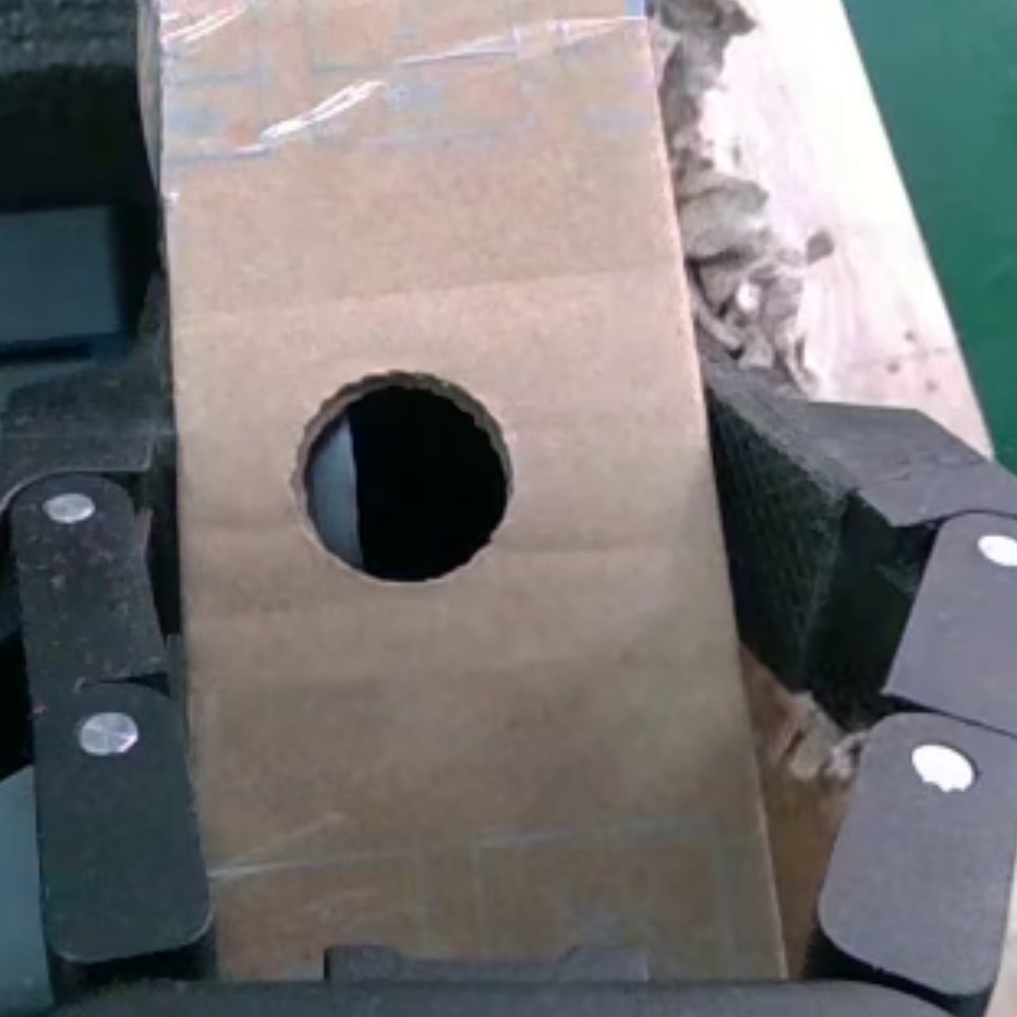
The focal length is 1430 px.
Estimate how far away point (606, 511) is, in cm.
12.8
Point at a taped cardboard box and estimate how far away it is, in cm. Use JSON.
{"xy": [469, 707], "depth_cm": 12.3}
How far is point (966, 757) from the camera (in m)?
0.09
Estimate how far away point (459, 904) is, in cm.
11.9
